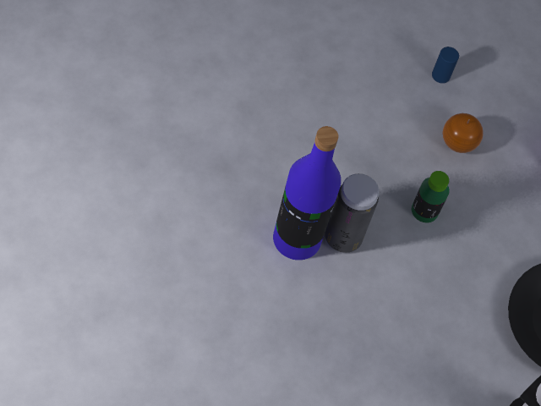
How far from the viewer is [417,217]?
6.558ft

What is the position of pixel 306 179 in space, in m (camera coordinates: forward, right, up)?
(1.763, 0.050, 0.032)

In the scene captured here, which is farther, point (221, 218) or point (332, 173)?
point (221, 218)

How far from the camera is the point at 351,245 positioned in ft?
6.34

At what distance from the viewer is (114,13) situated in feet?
6.98

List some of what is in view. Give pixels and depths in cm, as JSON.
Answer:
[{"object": "jar", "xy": [352, 212], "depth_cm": 184.3}]

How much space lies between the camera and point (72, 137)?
2001mm

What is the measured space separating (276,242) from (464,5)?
1.974 feet

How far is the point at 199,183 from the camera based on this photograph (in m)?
1.99

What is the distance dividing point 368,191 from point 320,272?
0.17m

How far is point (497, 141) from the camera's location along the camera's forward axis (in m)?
2.09

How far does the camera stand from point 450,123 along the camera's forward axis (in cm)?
204.0

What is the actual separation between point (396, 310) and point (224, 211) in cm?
30.7

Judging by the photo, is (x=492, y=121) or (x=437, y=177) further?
(x=492, y=121)

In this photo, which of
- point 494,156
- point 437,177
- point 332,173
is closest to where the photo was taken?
point 332,173

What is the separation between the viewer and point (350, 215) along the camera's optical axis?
185.0 centimetres

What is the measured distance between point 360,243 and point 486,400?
30.3 centimetres

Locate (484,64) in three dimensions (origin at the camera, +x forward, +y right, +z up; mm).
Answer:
(2168, 368, 237)
